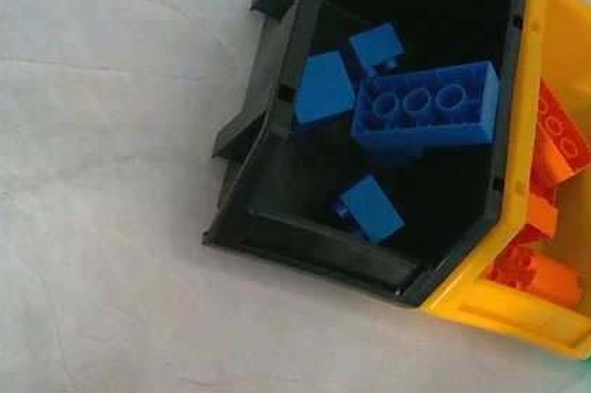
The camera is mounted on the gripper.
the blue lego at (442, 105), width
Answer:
Approximately 0.037 meters.
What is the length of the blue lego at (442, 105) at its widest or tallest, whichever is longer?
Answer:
Probably 0.067 meters.
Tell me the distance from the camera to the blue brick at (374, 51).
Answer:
0.297 meters from the camera.
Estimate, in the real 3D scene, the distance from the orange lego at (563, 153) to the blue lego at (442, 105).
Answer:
Just about 0.125 meters.
